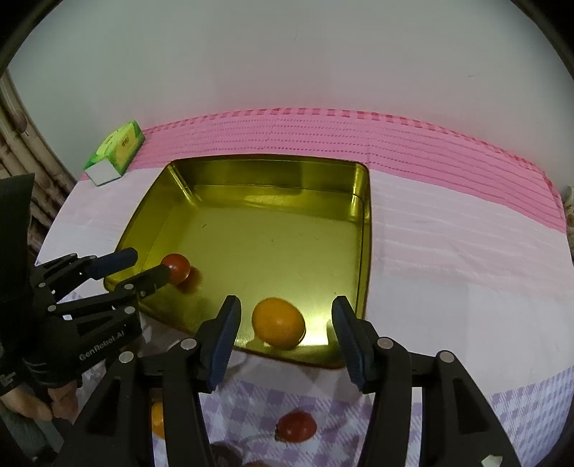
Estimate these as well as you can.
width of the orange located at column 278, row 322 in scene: 42 mm
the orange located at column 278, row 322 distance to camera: 144 mm
